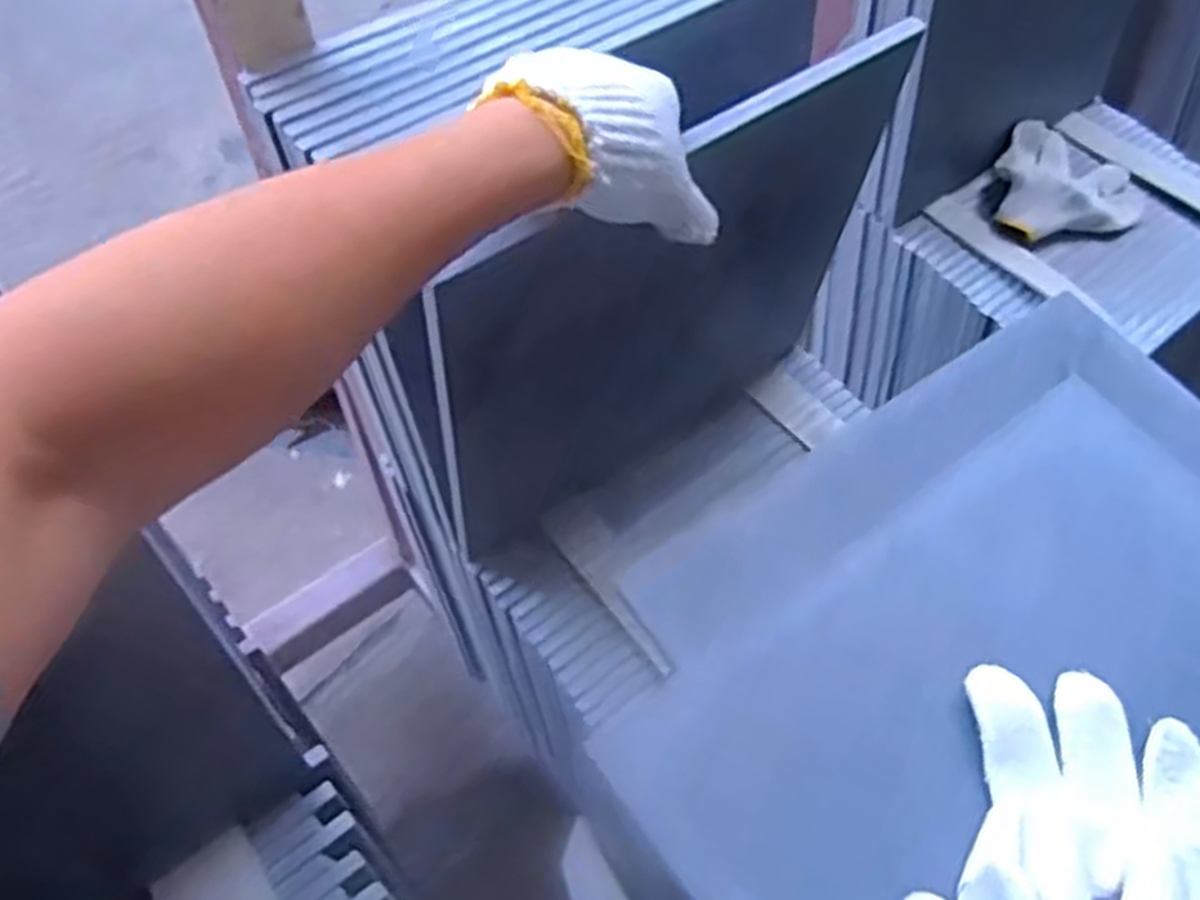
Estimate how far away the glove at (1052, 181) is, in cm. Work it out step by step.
Edges: (997, 204), (1145, 203)
Actual size ≈ 12.7 cm
Size in pixels = √((1145 - 997)² + (204 - 203)²) = 148 px
Focal length ≈ 1020 px
Depth = focal length · actual size / size in pixels = 1020 · 12.7 / 148 = 87.5 cm
